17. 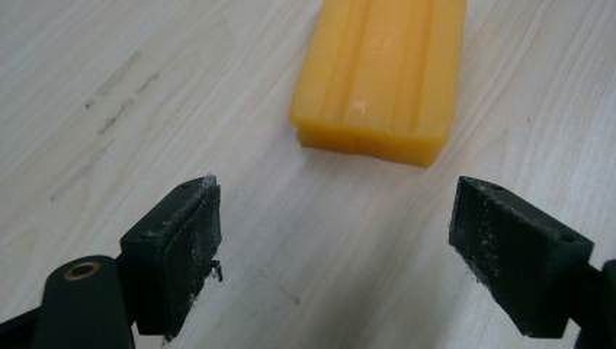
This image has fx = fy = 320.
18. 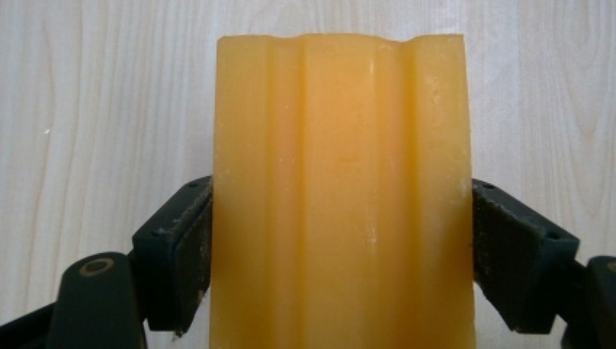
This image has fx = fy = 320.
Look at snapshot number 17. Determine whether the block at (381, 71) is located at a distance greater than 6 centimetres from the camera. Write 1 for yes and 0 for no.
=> 1
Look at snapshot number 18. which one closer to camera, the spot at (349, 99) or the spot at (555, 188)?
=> the spot at (349, 99)
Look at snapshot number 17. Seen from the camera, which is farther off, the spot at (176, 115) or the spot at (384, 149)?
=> the spot at (176, 115)
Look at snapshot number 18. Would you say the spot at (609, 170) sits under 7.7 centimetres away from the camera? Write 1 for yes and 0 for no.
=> 0
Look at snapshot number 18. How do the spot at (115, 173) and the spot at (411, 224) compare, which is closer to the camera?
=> the spot at (411, 224)
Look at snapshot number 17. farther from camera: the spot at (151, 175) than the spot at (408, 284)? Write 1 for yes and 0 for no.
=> 1
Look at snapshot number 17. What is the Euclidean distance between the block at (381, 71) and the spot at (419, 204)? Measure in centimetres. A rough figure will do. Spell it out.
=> six centimetres
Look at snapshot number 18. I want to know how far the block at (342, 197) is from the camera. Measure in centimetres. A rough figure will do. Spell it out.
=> eight centimetres
